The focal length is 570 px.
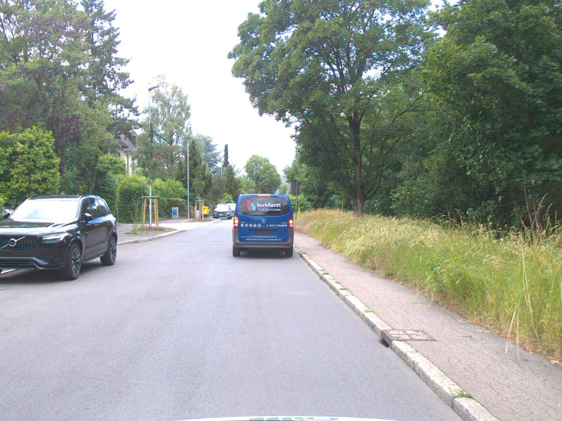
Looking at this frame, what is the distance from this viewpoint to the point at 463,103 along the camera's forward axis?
62.3 feet

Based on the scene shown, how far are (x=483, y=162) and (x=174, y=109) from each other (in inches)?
2146

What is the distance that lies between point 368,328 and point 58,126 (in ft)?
75.1

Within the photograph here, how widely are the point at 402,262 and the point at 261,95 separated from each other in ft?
94.7

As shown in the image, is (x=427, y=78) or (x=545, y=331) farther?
(x=427, y=78)

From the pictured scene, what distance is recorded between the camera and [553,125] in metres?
16.7

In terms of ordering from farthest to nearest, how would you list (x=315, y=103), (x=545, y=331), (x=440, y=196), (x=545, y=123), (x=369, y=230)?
1. (x=315, y=103)
2. (x=440, y=196)
3. (x=545, y=123)
4. (x=369, y=230)
5. (x=545, y=331)

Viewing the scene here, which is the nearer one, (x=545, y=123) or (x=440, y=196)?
(x=545, y=123)

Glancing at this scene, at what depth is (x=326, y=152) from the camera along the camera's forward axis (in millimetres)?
37566

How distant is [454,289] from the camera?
8.35m

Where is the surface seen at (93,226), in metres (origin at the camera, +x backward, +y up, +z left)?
(-12.74, -0.35, 4.24)

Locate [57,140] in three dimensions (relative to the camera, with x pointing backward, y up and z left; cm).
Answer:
(-2546, 304, 1015)

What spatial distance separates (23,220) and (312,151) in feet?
88.6

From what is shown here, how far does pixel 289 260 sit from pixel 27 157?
13355mm

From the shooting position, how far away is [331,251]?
19.0 meters

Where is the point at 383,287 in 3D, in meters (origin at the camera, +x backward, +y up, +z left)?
(-10.22, -1.32, -1.83)

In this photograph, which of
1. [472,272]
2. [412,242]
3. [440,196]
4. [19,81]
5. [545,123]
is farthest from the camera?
[440,196]

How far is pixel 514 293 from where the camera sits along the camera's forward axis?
7004 millimetres

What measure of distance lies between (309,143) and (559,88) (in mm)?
21927

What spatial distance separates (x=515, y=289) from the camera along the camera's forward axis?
22.7 ft

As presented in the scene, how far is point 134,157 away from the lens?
6957cm

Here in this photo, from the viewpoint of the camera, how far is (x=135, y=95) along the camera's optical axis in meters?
60.3

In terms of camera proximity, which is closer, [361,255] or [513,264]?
[513,264]
